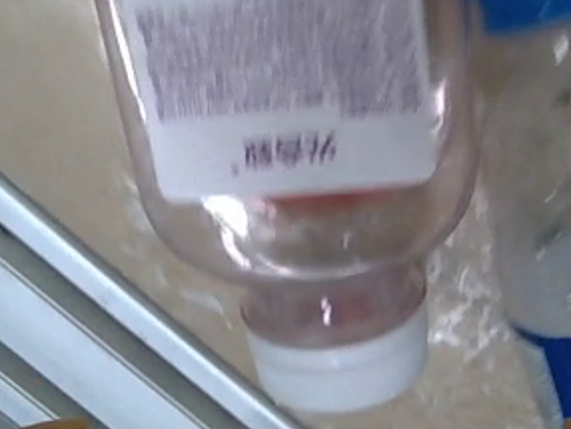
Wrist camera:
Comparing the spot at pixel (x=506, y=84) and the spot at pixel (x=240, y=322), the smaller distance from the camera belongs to the spot at pixel (x=506, y=84).
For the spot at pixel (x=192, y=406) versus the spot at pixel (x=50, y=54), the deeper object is the spot at pixel (x=192, y=406).
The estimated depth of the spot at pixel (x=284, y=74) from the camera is 14.2 cm.
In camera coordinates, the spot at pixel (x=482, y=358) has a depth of 20.2 cm.
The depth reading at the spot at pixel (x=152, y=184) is 15.2 cm.
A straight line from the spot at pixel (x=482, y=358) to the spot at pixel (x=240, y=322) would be 6.3 cm long.
